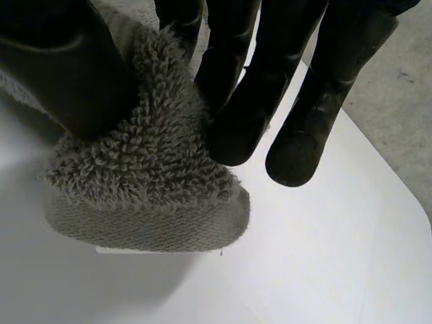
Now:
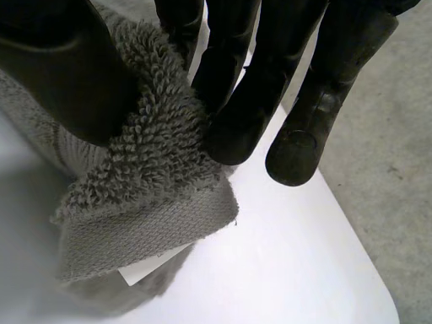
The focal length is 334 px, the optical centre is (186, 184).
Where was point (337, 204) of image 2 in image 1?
[352, 122]
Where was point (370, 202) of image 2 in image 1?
[385, 114]
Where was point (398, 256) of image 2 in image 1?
[420, 161]
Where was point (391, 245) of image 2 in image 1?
[411, 151]
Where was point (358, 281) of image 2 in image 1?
[382, 185]
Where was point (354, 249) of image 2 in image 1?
[375, 159]
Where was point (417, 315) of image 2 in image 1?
out of view
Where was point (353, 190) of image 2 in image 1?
[365, 105]
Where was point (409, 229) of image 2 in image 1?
[427, 132]
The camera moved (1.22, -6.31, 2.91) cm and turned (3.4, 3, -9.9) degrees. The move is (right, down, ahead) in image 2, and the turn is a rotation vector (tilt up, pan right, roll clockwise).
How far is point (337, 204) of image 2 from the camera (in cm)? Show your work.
Same point in image 1: (352, 122)
Lens distortion: small
Corrected for the turn = (352, 122) rotated by (-3.4, -3, 9.9) degrees = (336, 170)
Parallax in y = 170 − 204 = -34 px
Pixels from centre = 170 − 184 = -14 px
Depth = (focal length × move down − pixels from centre × move ahead) ÷ parallax = (334 × (-6.31) − (-14) × 2.91) ÷ (-34) = (-2107.54 − (-40.74)) ÷ (-34) = -2066.8 ÷ (-34) = 60.8 cm
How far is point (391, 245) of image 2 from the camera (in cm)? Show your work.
Same point in image 1: (411, 151)
Lens distortion: small
Corrected for the turn = (411, 151) rotated by (-3.4, -3, 9.9) degrees = (387, 208)
Parallax in y = 208 − 245 = -37 px
Pixels from centre = 208 − 184 = 24 px
Depth = (focal length × move down − pixels from centre × move ahead) ÷ parallax = (334 × (-6.31) − 24 × 2.91) ÷ (-37) = (-2107.54 − 69.84) ÷ (-37) = -2177.38 ÷ (-37) = 58.8 cm
